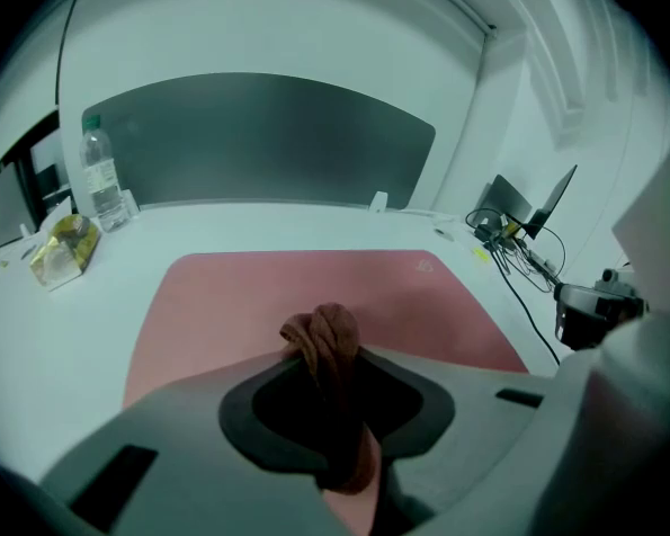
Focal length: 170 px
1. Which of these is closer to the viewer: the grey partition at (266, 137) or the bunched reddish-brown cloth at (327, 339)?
Closer: the bunched reddish-brown cloth
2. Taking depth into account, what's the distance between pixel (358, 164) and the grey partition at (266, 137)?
About 197 millimetres.
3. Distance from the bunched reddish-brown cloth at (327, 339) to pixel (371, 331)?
Estimated: 80 millimetres.
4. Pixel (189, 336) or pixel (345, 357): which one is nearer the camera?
Pixel (345, 357) is closest.
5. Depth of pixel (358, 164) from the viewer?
It's roughly 338 millimetres from the lens.
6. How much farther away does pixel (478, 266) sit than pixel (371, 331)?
The gap is 178 millimetres.
